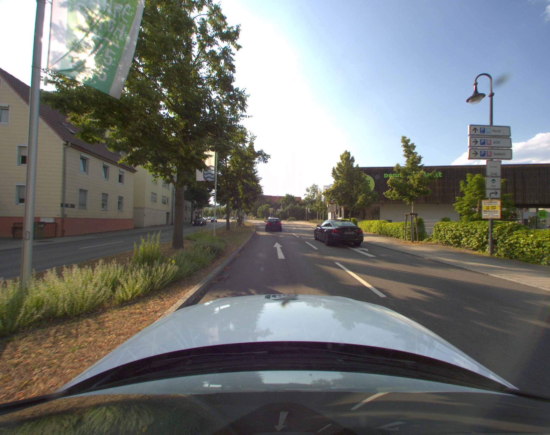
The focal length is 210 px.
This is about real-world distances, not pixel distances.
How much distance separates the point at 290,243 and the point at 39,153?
9.97 m

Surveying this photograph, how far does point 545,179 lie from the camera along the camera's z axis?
27863 mm

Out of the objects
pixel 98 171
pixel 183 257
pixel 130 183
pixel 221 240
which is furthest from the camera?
pixel 130 183

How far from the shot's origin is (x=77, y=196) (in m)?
16.6

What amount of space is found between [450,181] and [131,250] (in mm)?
37731

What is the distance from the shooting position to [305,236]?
1614 cm

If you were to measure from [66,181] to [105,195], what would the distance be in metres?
4.65

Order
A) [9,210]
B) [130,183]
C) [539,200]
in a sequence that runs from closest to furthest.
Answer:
[9,210] → [130,183] → [539,200]

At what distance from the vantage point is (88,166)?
58.0ft

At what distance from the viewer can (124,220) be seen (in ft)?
74.3

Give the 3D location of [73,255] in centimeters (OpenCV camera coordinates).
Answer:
(-848, 159, 851)

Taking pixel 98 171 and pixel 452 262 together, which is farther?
pixel 98 171

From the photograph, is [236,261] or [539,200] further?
[539,200]

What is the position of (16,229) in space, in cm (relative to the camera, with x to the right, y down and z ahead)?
(-1888, 92, 1482)

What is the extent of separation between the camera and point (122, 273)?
4.26 meters

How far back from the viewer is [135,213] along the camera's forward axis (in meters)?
27.1

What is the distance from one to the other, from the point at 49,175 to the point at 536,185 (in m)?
53.4

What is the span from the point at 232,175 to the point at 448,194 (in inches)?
1201

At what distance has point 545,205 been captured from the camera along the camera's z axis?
3114 centimetres

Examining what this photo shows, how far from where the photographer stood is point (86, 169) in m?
17.6

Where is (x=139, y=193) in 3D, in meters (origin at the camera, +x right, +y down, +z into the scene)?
(-18.45, -2.92, 27.22)

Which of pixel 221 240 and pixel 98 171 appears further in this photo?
pixel 98 171

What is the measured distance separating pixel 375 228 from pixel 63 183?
24417 mm
